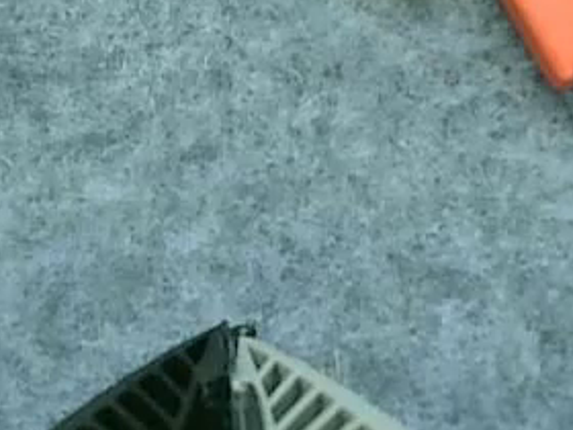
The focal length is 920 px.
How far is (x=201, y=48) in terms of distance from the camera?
137mm

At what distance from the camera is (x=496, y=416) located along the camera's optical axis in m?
0.129

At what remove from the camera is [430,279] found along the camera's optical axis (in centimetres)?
13.1

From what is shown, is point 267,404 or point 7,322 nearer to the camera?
point 267,404

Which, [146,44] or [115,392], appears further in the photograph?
[146,44]

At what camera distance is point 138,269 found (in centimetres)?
13.6

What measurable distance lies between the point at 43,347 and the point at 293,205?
0.141 ft

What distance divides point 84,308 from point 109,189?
1.8 cm

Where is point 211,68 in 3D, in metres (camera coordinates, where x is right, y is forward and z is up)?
(-0.011, 0.136, 0.022)

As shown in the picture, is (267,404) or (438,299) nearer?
(267,404)

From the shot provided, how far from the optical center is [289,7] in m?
0.136

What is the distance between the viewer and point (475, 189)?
0.430 feet

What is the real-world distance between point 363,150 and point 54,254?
1.91 inches

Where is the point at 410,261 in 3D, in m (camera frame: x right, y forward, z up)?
(0.018, 0.132, -0.007)

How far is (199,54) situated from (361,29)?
24 millimetres

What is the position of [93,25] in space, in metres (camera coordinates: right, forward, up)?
(-0.029, 0.139, 0.028)

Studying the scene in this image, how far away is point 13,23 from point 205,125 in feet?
0.111

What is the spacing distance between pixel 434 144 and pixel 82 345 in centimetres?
5.9

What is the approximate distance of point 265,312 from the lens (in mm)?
134

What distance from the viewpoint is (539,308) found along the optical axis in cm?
12.9

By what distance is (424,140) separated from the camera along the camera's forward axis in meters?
0.132
